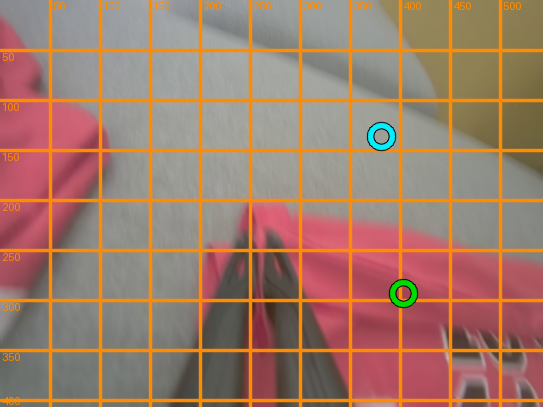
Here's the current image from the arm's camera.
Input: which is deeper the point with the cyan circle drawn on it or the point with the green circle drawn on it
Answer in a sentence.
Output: Of the point with the cyan circle drawn on it and the point with the green circle drawn on it, the one farther from the camera is the point with the cyan circle drawn on it.
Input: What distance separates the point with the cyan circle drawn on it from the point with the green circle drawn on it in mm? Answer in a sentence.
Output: Measured in 3D, the distance from the point with the cyan circle drawn on it to the point with the green circle drawn on it is 173 mm.
